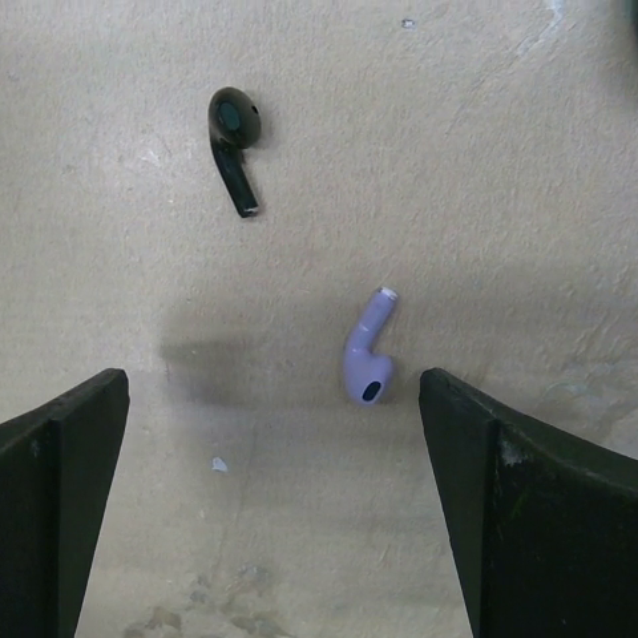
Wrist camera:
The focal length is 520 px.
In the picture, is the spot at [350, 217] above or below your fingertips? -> Above.
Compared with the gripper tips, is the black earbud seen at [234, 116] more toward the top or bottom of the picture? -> Top.
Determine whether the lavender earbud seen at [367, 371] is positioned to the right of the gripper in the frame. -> Yes.
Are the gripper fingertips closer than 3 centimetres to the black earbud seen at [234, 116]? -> No.
